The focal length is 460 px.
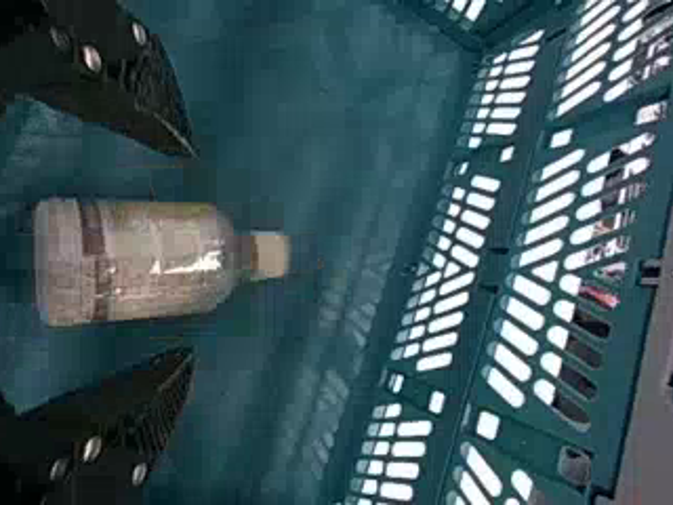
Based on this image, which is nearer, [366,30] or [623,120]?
[623,120]

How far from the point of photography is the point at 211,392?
12.19 inches

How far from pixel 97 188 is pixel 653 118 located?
309 millimetres

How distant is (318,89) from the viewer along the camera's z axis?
34.3 cm

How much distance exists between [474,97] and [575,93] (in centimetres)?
12.5

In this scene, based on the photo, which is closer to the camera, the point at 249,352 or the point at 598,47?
the point at 598,47

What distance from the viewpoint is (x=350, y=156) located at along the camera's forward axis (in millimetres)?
352

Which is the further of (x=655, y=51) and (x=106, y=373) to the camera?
(x=106, y=373)

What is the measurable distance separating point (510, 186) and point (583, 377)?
135 millimetres

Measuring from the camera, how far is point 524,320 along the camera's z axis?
23.7 centimetres

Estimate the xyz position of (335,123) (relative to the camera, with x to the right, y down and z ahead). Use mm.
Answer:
(0, -99, 348)

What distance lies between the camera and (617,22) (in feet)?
0.829

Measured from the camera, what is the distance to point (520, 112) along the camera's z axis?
30.5cm

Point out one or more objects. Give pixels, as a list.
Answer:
- beige cap (272, 255)
- bottle (150, 257)

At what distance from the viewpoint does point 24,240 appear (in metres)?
0.270

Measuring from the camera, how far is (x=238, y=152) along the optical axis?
0.320 m

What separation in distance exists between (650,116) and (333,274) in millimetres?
221

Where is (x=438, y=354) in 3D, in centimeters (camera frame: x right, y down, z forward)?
(6.7, 6.6, 29.3)
